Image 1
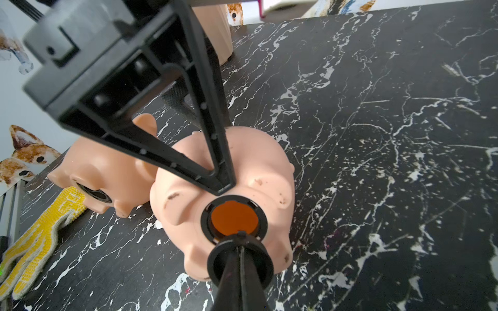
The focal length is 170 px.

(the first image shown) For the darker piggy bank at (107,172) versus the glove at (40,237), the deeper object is the glove.
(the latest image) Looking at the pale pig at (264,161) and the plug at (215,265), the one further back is the pale pig.
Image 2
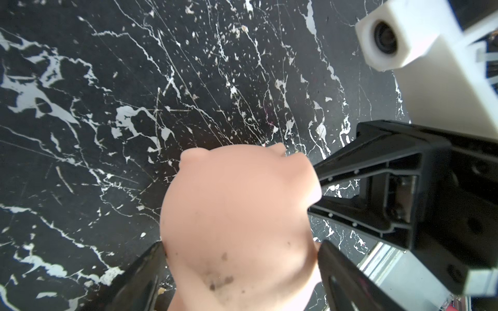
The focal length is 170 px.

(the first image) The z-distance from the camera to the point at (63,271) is 0.237 meters.
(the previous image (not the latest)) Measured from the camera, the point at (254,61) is 0.375 meters away.
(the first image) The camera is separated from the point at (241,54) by 0.418 meters.
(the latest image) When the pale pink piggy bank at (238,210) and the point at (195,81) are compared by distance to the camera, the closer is the pale pink piggy bank at (238,210).
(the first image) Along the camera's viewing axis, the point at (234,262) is 0.072 meters out.
